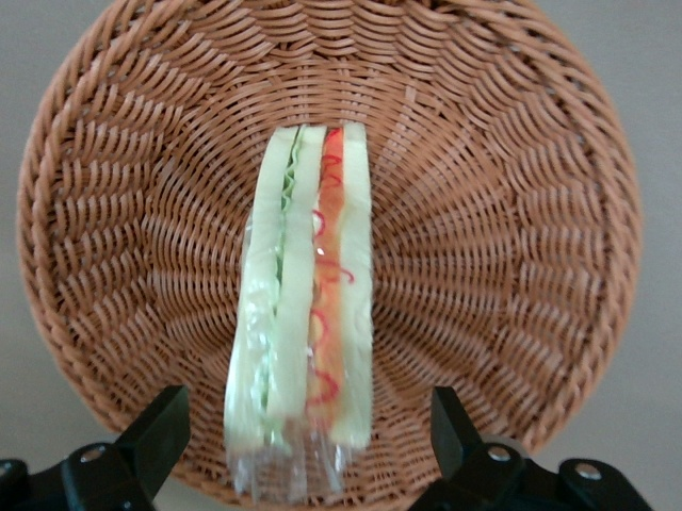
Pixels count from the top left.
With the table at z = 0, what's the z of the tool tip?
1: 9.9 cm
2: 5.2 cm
1
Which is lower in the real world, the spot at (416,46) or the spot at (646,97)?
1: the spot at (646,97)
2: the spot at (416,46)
1
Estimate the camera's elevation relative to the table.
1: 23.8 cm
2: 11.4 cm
1
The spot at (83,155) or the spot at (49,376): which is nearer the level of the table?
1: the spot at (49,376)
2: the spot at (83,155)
1
